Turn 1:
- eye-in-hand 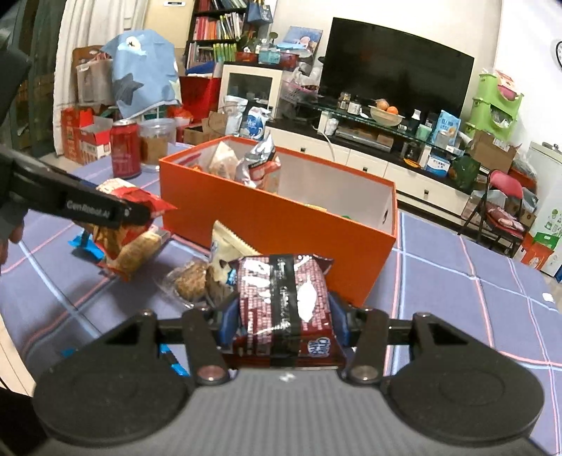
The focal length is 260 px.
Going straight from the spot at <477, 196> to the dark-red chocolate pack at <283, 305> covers 164.9 centimetres.
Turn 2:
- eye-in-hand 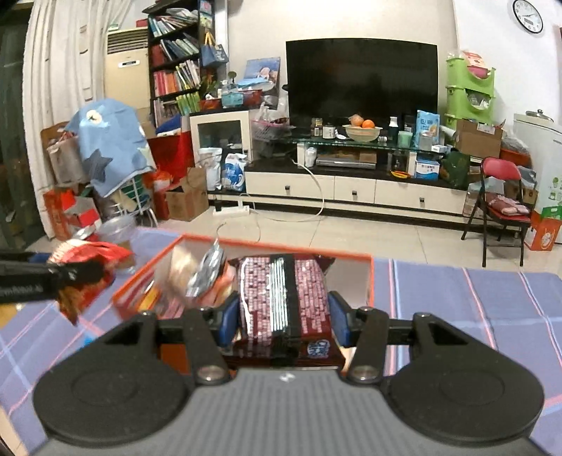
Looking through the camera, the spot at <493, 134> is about 115.2 centimetres away.
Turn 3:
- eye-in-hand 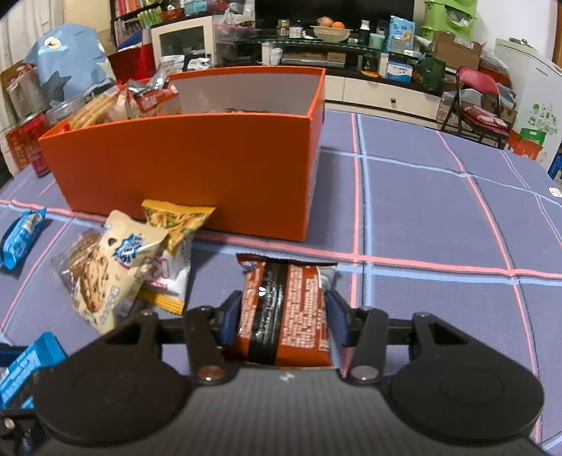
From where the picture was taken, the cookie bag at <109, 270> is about 14.1 centimetres away.
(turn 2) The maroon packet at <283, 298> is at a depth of 12.7 centimetres.
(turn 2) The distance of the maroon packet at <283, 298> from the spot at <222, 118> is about 174.7 centimetres.
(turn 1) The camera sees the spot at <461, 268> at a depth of 39.3 centimetres.
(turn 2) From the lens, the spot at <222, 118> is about 160.9 centimetres away.
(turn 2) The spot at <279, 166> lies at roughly 163.5 centimetres from the camera.
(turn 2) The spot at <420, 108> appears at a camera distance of 137.8 centimetres.
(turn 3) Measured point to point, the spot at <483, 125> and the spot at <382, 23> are 80.1 centimetres apart.
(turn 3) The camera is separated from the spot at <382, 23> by 105.7 centimetres.
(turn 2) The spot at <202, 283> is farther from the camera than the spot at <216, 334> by 17.4 centimetres.
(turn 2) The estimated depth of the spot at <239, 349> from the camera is 11.2 centimetres.
